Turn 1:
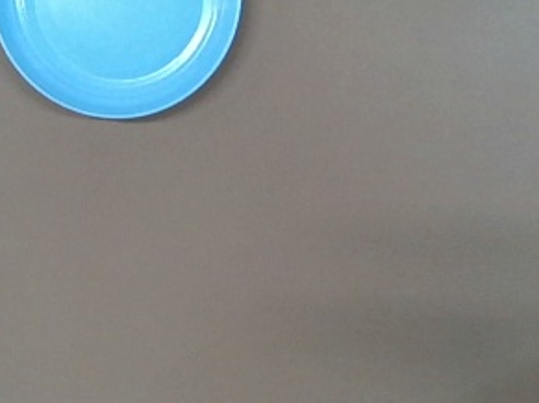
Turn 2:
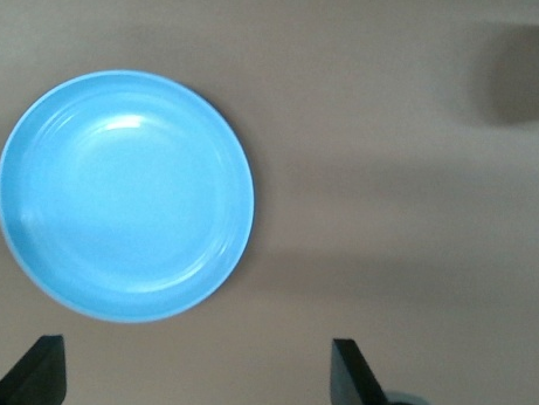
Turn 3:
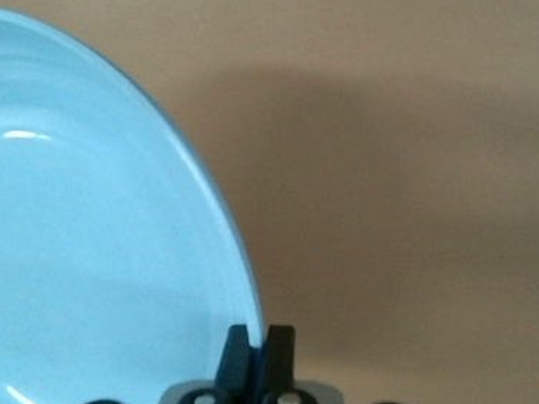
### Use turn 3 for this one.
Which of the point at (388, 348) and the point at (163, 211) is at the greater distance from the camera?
The point at (388, 348).

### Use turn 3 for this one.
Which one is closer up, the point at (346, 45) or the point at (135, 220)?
The point at (135, 220).

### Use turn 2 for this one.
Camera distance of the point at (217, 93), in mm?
353 mm.

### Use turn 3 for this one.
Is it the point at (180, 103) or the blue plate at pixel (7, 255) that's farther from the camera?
The point at (180, 103).

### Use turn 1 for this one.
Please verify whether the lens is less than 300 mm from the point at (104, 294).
Nope.

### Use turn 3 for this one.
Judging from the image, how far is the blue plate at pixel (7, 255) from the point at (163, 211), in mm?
58 mm.

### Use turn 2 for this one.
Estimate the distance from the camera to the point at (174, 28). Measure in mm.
340 mm.

